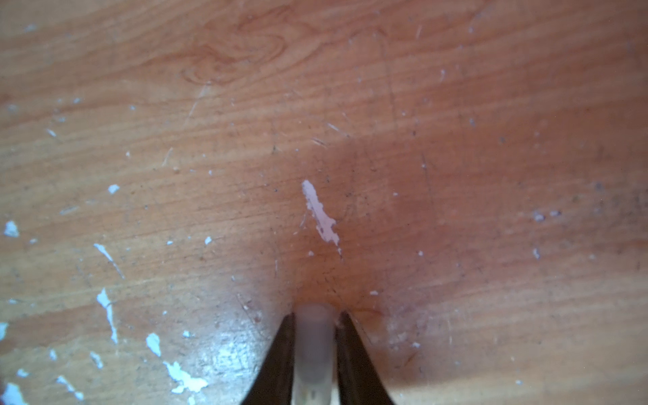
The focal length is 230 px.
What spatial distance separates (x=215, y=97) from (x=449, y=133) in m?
0.100

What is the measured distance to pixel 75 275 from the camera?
101mm

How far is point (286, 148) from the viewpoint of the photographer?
97 millimetres

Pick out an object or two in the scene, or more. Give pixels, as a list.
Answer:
- clear pen cap (313, 343)

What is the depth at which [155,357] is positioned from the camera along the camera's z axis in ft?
0.329

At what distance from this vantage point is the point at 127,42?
9.9 centimetres

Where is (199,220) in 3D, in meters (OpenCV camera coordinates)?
(-0.051, 0.010, 0.099)

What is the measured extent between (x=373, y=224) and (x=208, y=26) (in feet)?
0.350

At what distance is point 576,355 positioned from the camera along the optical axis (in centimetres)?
9.4

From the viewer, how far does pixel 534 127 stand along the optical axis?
94 mm

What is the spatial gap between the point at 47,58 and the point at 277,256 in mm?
131

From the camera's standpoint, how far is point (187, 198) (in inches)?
3.90

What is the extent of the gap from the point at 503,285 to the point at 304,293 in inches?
3.30

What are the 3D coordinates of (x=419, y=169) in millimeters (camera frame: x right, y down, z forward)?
(43, -10, 96)

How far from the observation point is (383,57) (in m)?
0.095
